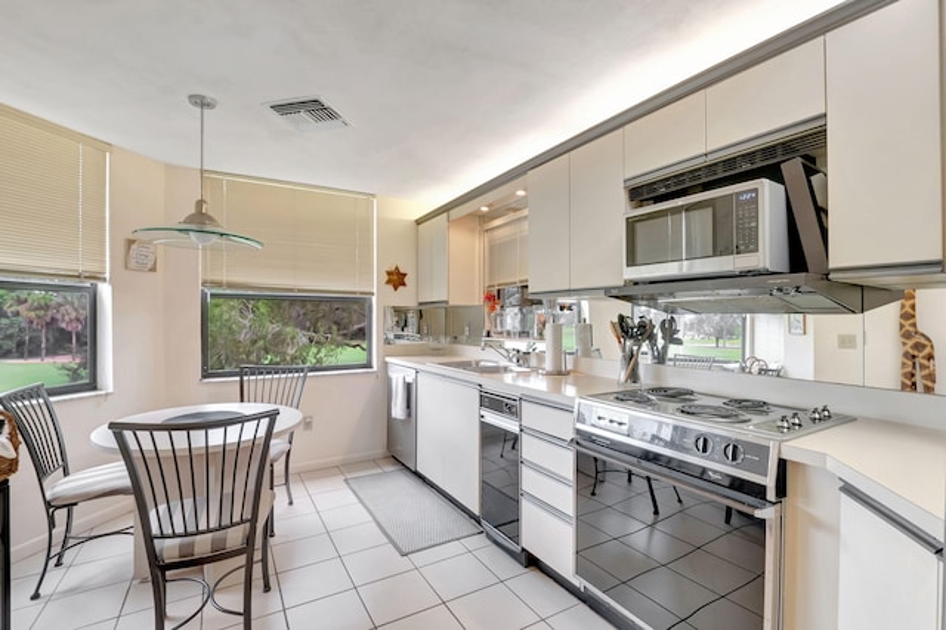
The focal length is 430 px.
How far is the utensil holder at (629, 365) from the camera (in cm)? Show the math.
Opposite edges: (631, 350), (631, 383)
Real size ≈ 18.5 cm
Apparent size = 383 - 350 = 33 px
Depth = focal length × real size / apparent size = 430 × 18.5 / 33 = 241.1 cm
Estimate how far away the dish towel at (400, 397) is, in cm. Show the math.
Opposite edges: (399, 374), (399, 420)
Real size ≈ 38.5 cm
Apparent size = 420 - 374 = 46 px
Depth = focal length × real size / apparent size = 430 × 38.5 / 46 = 359.9 cm
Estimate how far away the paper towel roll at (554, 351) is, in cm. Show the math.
Opposite edges: (555, 323), (554, 375)
Real size ≈ 33.2 cm
Apparent size = √((555 - 554)² + (375 - 323)²) = 52 px
Depth = focal length × real size / apparent size = 430 × 33.2 / 52 = 274.5 cm
